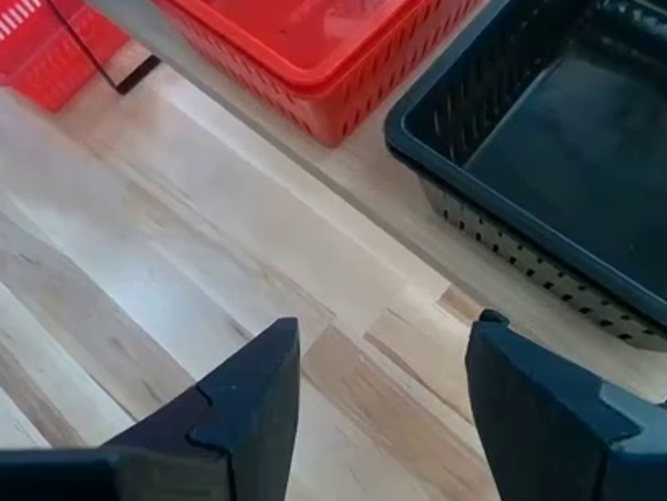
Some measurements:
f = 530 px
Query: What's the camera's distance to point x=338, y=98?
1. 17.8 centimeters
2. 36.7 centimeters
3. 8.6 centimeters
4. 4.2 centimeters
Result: 1.
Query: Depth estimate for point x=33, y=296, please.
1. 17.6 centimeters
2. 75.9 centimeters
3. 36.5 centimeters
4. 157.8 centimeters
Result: 3.
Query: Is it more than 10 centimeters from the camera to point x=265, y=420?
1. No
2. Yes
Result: 1.
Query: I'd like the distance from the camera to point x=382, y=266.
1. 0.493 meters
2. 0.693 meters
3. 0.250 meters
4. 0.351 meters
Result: 4.
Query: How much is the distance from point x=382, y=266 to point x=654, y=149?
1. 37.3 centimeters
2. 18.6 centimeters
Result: 2.
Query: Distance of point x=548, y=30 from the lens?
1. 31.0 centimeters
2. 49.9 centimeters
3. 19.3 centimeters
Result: 3.
